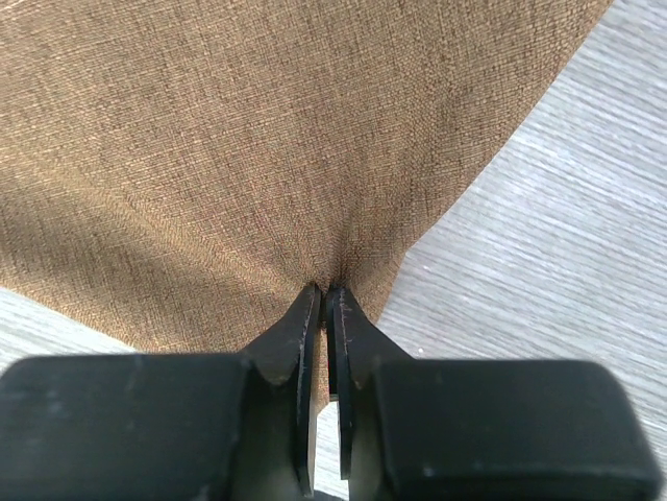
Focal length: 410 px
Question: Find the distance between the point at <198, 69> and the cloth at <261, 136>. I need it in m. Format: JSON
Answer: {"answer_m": 0.027}

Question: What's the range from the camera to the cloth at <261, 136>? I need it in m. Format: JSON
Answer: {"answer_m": 0.129}

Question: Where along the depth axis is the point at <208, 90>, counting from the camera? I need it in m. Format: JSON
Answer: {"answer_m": 0.125}

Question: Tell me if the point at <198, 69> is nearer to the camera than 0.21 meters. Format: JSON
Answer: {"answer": true}

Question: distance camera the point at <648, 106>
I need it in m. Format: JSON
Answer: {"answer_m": 0.128}

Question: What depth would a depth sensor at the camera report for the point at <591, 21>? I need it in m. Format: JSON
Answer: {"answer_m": 0.118}

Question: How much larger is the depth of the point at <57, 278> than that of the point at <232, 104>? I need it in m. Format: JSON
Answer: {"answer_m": 0.031}

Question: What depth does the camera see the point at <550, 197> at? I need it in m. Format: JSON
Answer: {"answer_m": 0.143}

